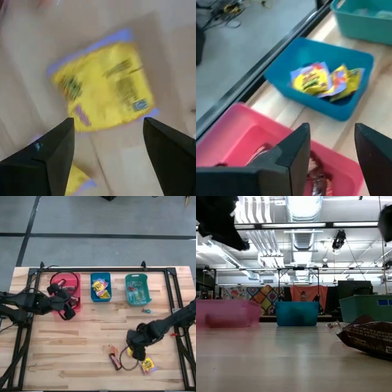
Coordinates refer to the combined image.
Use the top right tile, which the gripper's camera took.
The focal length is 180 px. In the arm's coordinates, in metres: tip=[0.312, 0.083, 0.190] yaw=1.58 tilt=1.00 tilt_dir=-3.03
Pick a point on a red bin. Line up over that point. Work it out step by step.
Red bin: at (244, 136)
Going straight down, the gripper lands at: (346, 189)
Error right in the image: about -0.192 m
Error up in the image: about 0.105 m
Image right, in the arm's axes = (cos(yaw), sin(yaw)) = (cos(1.58), sin(1.58)) = (-0.009, 1.000)
Image up, in the arm's axes = (-sin(yaw), cos(yaw)) = (-1.000, -0.009)
Move = error right * image right + error up * image up = -0.192 * (-0.009, 1.000) + 0.105 * (-1.000, -0.009) = (-0.103, -0.193) m
Goal = tip + move = (0.312, 0.083) + (-0.103, -0.193) = (0.209, -0.110) m
Length of the move = sqrt((-0.103)^2 + (-0.193)^2) = 0.219 m
Lined up already (within 0.02 m)? 0.219 >= 0.02, so no
